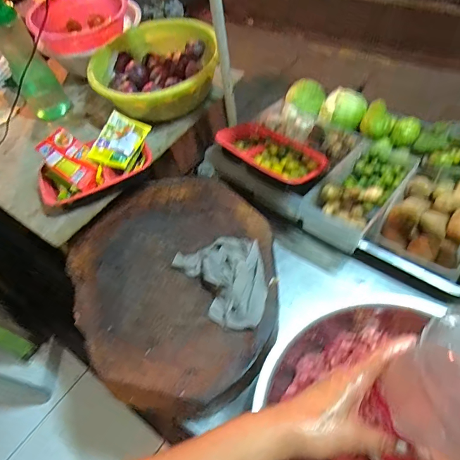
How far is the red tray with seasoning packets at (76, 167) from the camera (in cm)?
74.1
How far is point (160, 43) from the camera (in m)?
0.822
